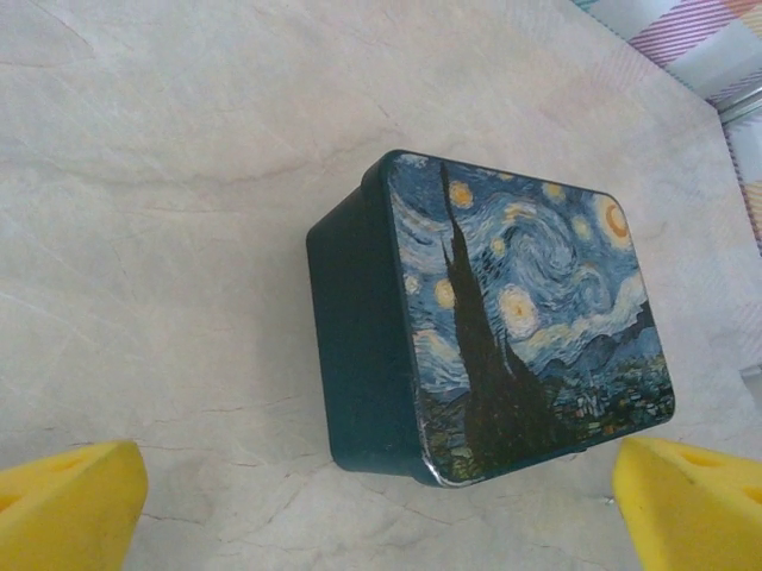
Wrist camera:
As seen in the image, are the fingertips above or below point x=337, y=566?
above
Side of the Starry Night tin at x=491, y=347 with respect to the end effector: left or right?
right
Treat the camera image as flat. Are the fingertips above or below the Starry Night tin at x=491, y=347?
below
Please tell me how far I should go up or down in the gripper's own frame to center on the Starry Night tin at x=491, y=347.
30 millimeters down
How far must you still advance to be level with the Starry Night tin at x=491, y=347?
86 millimeters
